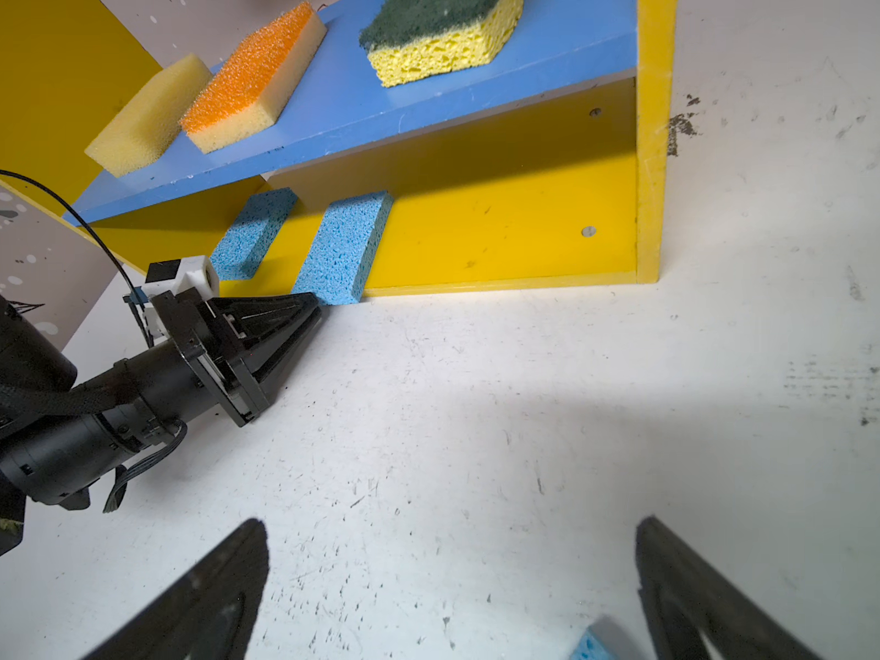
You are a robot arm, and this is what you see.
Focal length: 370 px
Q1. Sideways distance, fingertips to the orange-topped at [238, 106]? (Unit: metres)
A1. left 0.134

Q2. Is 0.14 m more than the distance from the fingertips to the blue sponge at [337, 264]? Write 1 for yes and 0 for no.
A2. 0

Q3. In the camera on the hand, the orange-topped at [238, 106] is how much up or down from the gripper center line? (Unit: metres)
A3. up 0.099

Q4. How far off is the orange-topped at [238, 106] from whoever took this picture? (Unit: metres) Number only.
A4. 0.230

